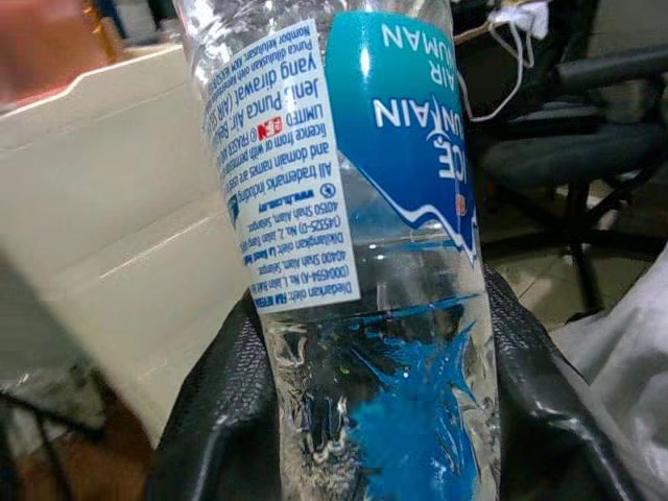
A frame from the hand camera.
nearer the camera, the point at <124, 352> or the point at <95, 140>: the point at <95, 140>
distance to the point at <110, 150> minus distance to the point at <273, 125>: 40.7 centimeters
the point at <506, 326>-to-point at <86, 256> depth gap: 41.9 centimeters
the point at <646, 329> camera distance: 46.0 centimeters
